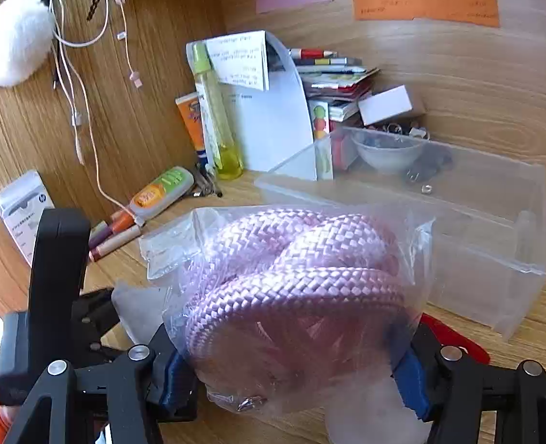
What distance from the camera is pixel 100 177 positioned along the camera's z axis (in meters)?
0.393

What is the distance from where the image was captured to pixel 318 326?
0.245 feet

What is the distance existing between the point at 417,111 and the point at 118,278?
439 mm

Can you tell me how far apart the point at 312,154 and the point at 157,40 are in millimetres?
327

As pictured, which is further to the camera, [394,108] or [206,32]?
[206,32]

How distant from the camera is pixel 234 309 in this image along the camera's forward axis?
0.071m

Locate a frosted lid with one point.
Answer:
[370, 430]

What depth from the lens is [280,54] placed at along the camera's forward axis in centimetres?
31.1

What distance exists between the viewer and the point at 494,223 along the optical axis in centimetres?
26.5

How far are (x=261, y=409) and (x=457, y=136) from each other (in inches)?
16.68

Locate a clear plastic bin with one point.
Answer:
(481, 237)

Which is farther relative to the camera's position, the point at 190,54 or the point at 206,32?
the point at 206,32

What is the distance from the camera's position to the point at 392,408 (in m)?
0.150

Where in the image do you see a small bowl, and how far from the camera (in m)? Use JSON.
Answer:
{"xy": [387, 152], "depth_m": 0.340}

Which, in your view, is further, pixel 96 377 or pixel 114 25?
pixel 114 25

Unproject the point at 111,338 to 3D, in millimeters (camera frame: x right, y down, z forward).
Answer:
(-162, 115, 249)

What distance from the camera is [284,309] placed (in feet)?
0.229

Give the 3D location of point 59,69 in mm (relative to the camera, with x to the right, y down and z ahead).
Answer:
(-291, -200, 283)

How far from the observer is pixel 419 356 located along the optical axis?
0.075m

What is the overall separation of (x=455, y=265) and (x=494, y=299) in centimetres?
4.1
